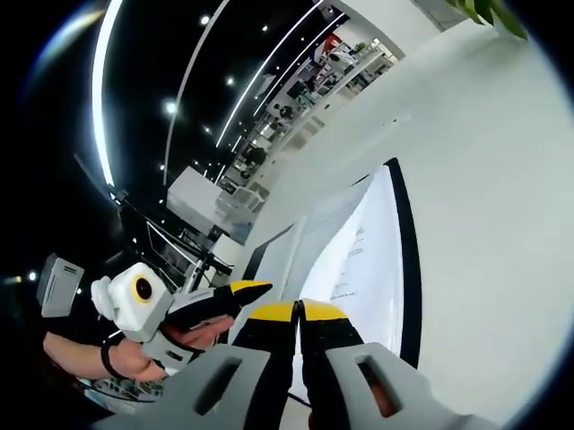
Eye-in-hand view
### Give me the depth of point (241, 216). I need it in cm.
390.5

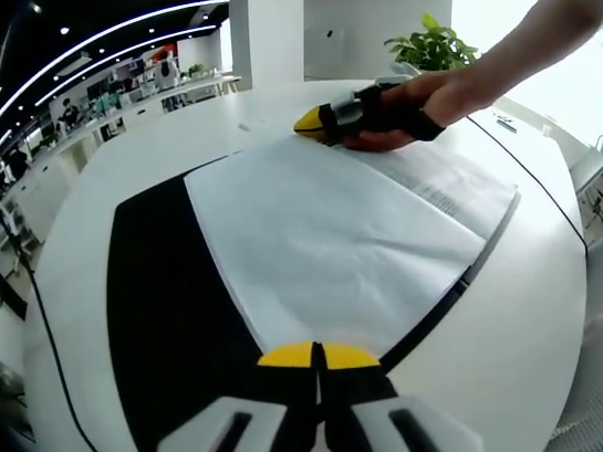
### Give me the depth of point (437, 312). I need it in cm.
12.6

